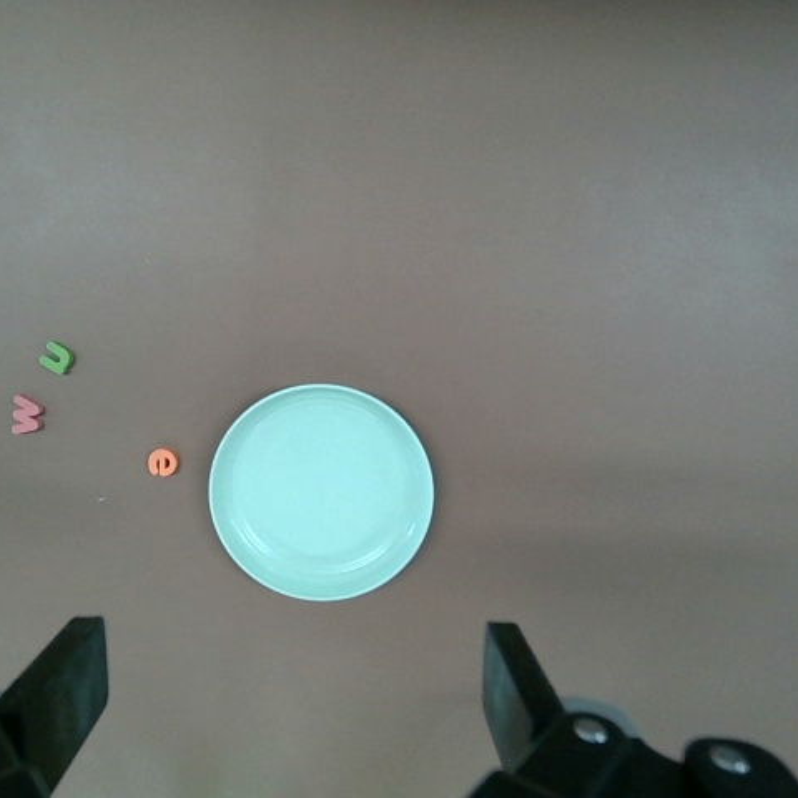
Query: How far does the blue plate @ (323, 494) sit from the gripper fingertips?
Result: I estimate 426 millimeters.
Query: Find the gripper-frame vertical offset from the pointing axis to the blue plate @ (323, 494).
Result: You'd move 74 millimeters down.
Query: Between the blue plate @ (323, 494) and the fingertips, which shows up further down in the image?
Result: In the image, the fingertips appear further down.
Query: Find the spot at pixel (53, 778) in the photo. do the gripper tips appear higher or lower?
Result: The gripper tips are higher in the photo.
